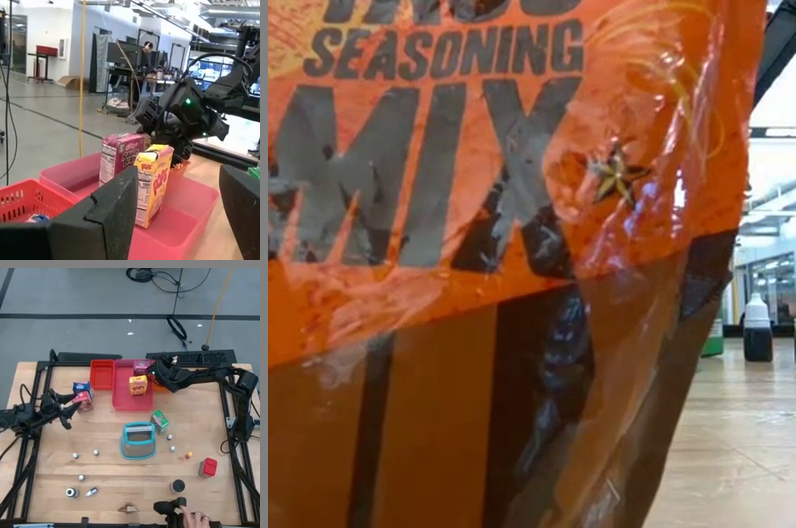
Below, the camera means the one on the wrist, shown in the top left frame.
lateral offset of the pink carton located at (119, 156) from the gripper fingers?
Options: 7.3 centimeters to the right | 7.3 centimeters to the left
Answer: 7.3 centimeters to the left
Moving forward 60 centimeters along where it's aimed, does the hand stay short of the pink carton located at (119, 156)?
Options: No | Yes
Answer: No
